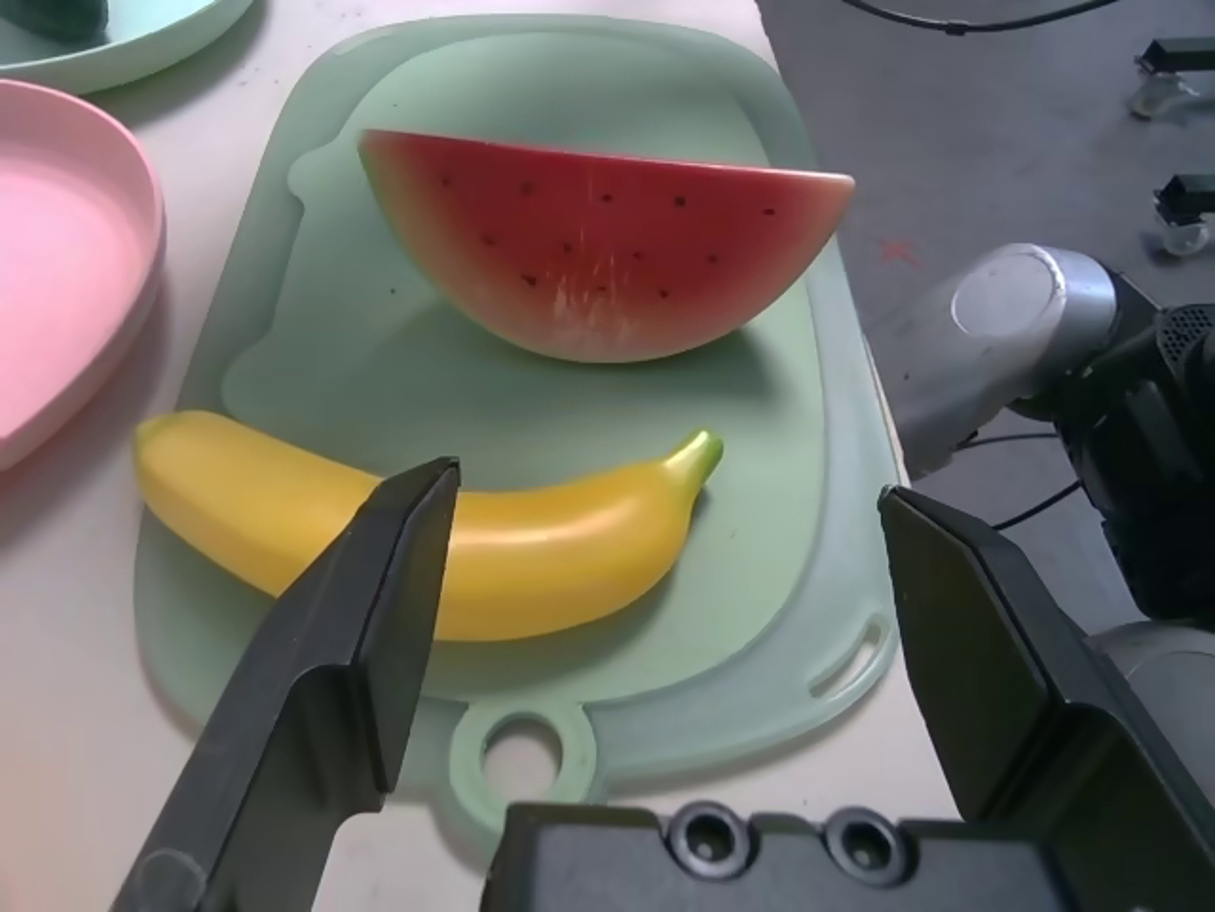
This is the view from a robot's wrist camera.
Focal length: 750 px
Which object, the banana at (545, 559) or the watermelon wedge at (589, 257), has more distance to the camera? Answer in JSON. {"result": "watermelon wedge"}
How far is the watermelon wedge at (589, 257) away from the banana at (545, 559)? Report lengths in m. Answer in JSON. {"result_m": 0.088}
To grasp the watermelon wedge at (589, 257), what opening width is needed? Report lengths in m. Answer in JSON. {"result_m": 0.060}
